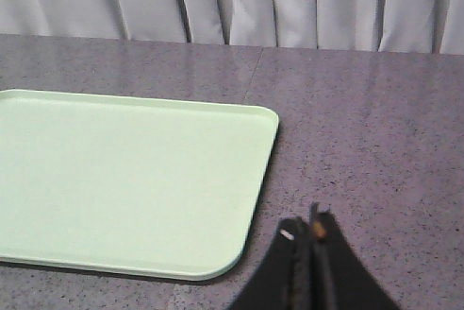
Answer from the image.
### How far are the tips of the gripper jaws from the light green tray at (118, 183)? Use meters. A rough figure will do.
Roughly 0.39m.

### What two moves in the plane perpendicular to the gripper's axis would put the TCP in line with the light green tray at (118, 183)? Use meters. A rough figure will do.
Left: 0.18m, then down: 0.15m.

